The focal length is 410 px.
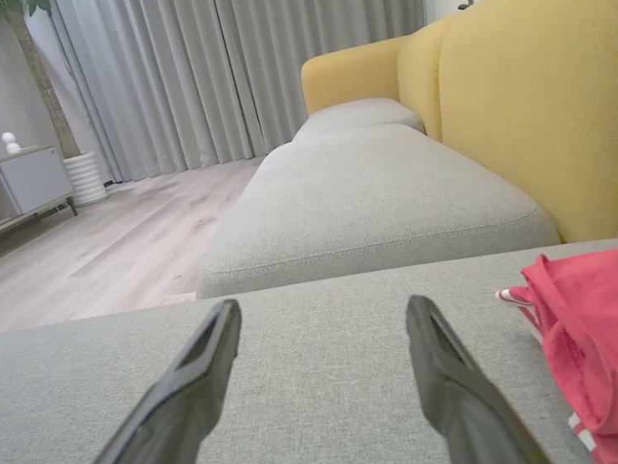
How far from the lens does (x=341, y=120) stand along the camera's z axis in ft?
6.341

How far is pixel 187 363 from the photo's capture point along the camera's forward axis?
0.086 meters

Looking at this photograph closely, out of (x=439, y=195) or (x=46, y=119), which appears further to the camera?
(x=46, y=119)

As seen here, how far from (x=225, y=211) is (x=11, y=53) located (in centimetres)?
222.5

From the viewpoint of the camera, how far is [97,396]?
0.297 meters

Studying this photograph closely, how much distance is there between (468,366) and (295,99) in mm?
3728

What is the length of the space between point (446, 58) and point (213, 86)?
8.806ft

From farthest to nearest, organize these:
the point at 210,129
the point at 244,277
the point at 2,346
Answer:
the point at 210,129
the point at 244,277
the point at 2,346

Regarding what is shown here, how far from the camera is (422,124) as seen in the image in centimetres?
179.1

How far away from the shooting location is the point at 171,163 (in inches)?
153.41

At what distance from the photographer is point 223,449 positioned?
224 mm

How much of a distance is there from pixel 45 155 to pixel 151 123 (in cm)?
120.1

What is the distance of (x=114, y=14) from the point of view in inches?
138.86

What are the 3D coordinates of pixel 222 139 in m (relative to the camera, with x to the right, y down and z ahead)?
(-0.766, -0.815, 3.781)

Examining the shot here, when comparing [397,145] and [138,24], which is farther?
[138,24]

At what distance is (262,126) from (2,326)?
8.874 ft

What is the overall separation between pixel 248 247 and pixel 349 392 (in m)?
0.422

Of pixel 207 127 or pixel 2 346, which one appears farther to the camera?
pixel 207 127

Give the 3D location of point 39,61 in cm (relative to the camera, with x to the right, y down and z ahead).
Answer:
(-189.9, -119.8, 303.0)

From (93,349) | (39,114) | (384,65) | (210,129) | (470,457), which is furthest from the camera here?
(210,129)

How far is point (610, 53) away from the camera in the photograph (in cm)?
48.7

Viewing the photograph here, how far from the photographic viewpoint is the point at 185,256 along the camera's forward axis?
67.51 inches

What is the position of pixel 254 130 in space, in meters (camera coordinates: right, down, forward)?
(-0.478, -0.879, 3.739)
